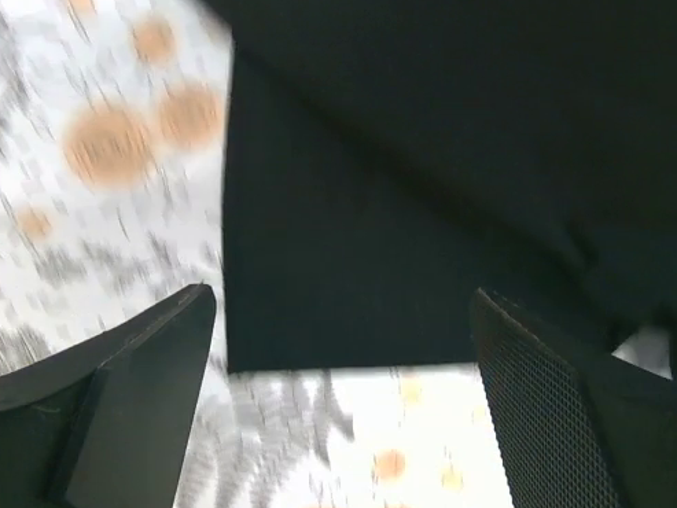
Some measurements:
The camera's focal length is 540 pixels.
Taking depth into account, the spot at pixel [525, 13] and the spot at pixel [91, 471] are 10.8 inches apart.
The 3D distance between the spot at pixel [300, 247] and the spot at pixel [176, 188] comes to 2.6 inches.
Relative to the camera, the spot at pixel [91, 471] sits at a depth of 3.3 inches.
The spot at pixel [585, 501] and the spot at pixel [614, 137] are 9.8 inches apart.
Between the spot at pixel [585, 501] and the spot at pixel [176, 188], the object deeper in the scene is the spot at pixel [176, 188].
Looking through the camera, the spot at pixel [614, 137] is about 11.0 inches away.
